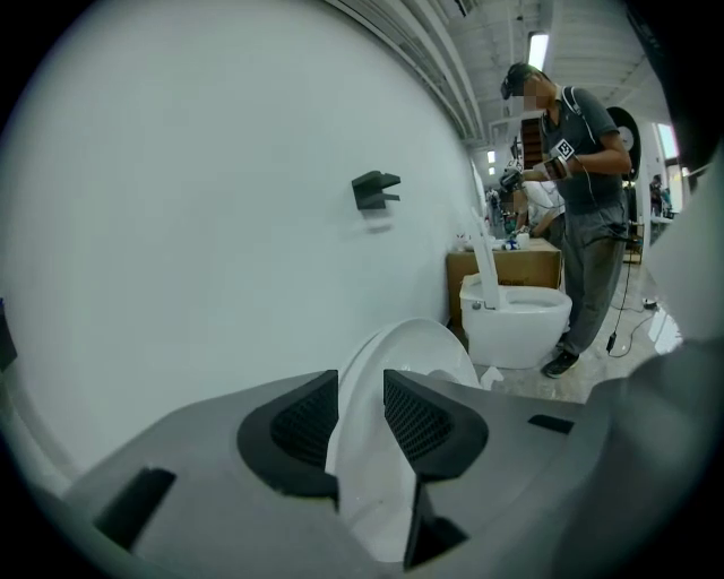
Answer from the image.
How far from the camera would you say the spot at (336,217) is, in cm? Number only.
46.1
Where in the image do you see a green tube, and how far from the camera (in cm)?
no green tube visible
